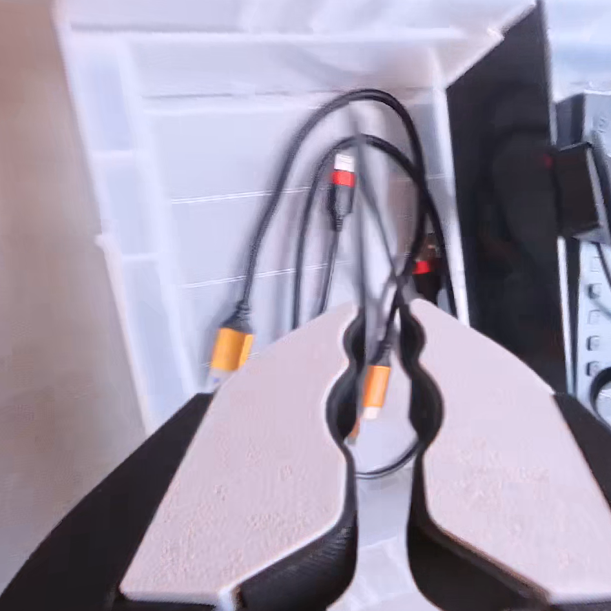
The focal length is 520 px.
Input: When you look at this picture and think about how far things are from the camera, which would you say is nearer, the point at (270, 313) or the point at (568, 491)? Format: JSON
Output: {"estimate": "point at (568, 491)"}
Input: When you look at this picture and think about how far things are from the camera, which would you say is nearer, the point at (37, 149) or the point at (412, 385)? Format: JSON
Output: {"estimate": "point at (412, 385)"}
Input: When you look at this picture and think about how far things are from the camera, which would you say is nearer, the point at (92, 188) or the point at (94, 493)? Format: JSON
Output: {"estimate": "point at (94, 493)"}
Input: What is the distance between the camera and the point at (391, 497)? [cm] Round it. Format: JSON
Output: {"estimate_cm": 25}
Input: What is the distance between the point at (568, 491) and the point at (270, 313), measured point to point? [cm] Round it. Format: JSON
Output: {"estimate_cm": 18}
